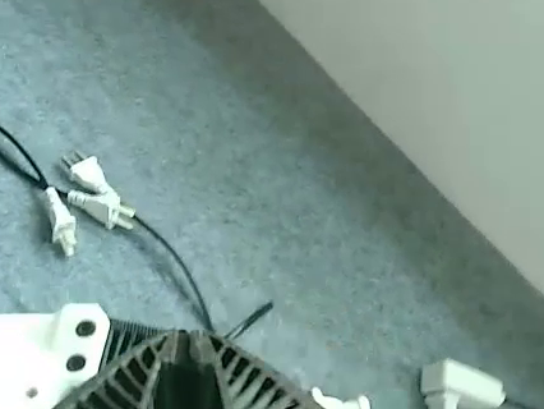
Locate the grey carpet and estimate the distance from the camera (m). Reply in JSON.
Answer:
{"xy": [199, 113], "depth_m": 0.518}

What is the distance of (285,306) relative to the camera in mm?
423

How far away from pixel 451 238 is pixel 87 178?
320mm

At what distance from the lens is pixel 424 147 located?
1.858ft

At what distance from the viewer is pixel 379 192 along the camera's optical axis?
53.3cm

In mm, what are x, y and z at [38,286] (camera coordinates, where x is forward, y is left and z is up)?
(369, 153, -54)

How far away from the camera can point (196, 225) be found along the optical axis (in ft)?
1.445

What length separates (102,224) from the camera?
0.414 metres

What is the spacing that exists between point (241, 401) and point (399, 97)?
509 millimetres

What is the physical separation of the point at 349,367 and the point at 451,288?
132mm

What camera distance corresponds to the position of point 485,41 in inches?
19.37

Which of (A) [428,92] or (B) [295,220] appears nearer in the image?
(B) [295,220]

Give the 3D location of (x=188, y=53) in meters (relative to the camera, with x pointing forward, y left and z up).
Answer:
(0.563, 0.082, 0.147)

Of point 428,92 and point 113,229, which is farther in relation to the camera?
point 428,92

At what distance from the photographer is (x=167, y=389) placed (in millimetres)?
114

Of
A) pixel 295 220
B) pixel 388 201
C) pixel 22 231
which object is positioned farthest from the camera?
pixel 388 201

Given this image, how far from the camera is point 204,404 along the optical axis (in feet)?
0.374

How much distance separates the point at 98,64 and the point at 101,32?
45mm
